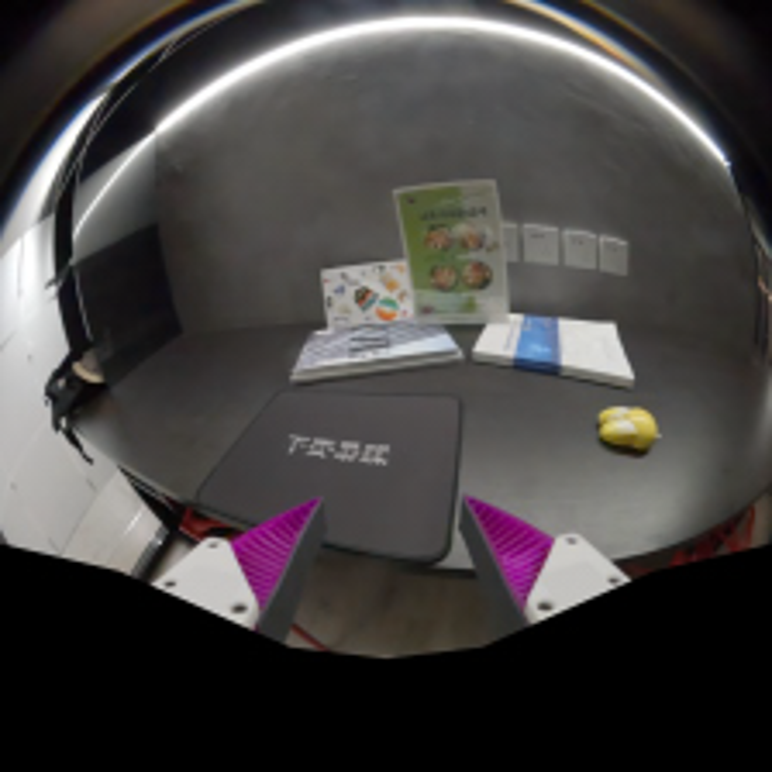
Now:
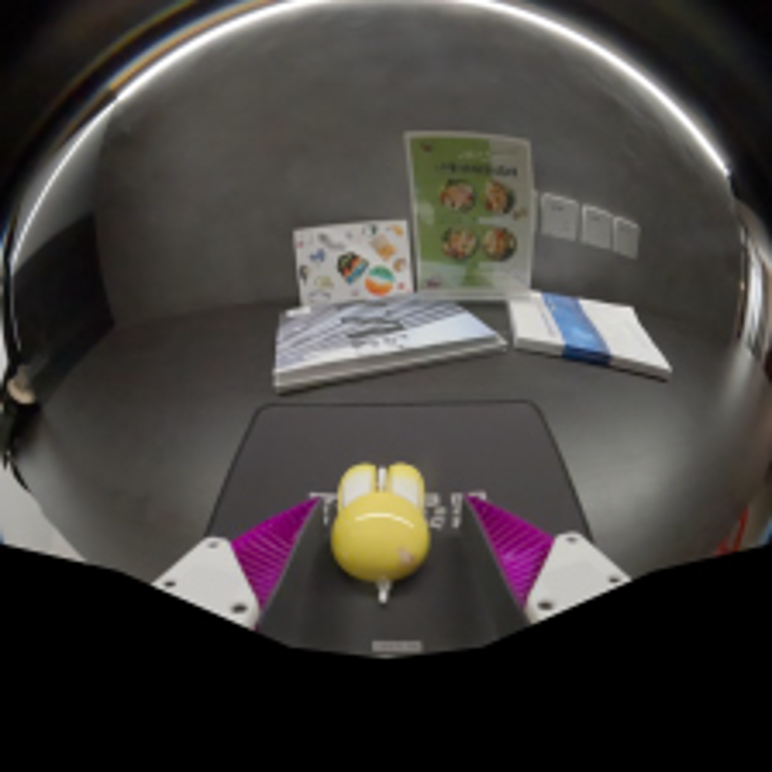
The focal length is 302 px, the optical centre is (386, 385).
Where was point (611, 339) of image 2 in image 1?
[571, 352]
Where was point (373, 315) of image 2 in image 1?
[375, 335]
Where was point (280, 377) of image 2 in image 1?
[295, 374]
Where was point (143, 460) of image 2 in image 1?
[197, 418]
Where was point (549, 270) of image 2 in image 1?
[535, 294]
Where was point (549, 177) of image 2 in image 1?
[528, 208]
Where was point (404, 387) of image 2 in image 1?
[373, 384]
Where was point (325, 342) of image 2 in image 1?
[333, 353]
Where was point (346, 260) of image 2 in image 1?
[361, 293]
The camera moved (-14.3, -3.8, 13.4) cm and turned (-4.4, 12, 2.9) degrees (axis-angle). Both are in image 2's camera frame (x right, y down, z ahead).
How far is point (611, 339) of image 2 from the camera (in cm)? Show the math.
Same point in image 1: (571, 352)
Lens distortion: too large to triangulate
Depth ~ 38.3 cm
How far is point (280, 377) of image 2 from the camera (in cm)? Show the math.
Same point in image 1: (295, 374)
Lens distortion: small
With the camera's turn undone = (295, 374) rotated by (4.4, -12, -2.9) degrees = (218, 355)
Shift in x = 218 - 280 = -62 px
Pixels from centre = 218 - 386 = -168 px
Depth = (focal length * move right - pixels from centre * move ahead) / shift = (302 * (-14.3) - (-168) * 13.4) / (-62) = (-4318.6 - (-2251.2)) / (-62) = -2067.4 / (-62) = 33.3 cm
